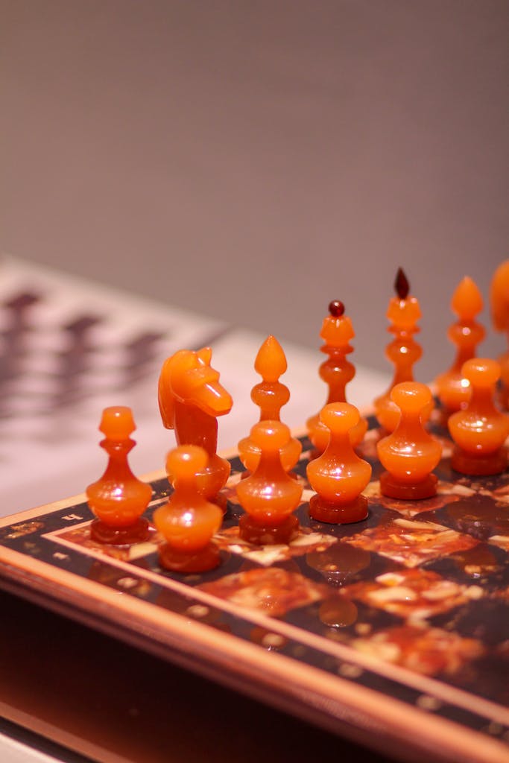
(1) Compute the norm of the vector from the amber chess piece @ (402, 350) to the knight chess piece @ (195, 413).
Solution: roughly 107 millimetres
(2) Point (185, 518) from the chess piece base @ (189, 559), distance?
Solution: roughly 16 millimetres
(3) Estimate the camera's range to the chess piece base @ (189, 559).
Solution: roughly 562 millimetres
(4) How far off is the amber chess piece @ (402, 350) from whoever took this picture?
Solution: roughly 668 millimetres
(5) How far does point (95, 607) lie from the point of view of this shot?
Solution: roughly 544 millimetres
